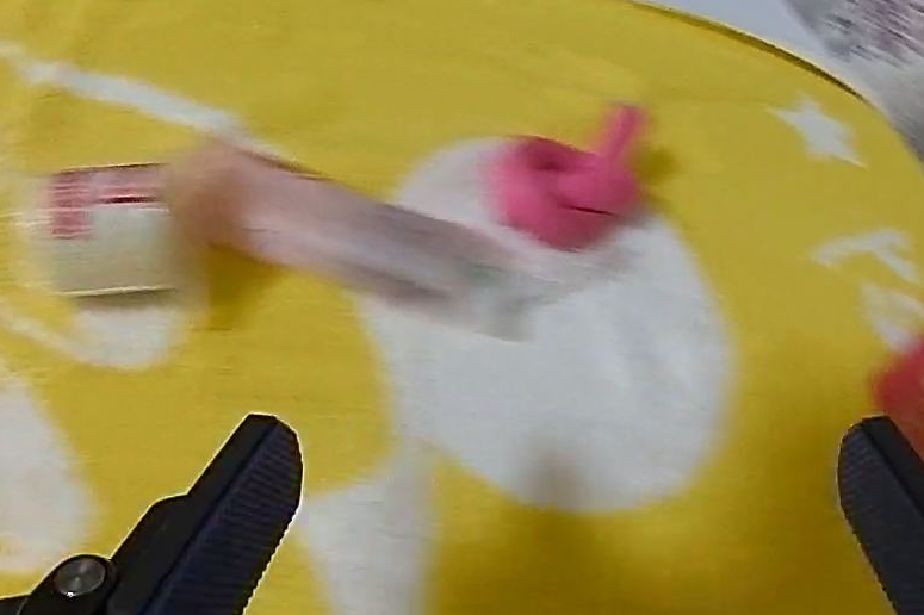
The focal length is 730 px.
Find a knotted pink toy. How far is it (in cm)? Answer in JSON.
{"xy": [576, 182], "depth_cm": 26.6}
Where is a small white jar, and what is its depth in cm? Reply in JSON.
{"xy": [105, 234], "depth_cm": 16.8}
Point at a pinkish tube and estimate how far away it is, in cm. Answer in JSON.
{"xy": [366, 234], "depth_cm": 23.3}
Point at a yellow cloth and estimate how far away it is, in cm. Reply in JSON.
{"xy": [440, 575], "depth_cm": 17.5}
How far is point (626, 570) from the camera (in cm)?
19.5
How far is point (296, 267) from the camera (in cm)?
22.2
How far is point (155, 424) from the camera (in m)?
0.170
